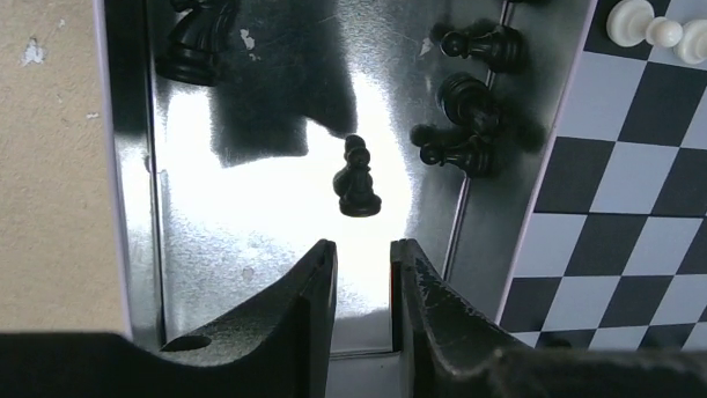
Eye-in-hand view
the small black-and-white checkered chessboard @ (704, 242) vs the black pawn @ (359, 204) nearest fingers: The black pawn
